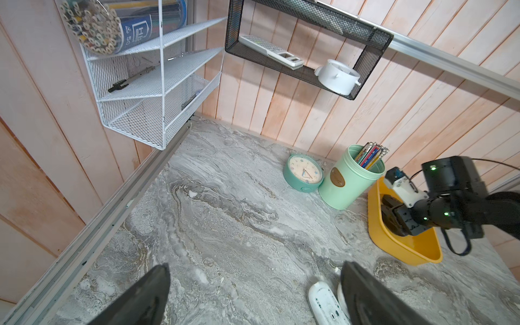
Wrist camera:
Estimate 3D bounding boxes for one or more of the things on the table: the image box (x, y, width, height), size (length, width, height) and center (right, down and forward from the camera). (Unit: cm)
green round clock: [283, 154, 41, 39], [11.4, 11.4, 4.1], [13.2, 3.2, 56.8] cm

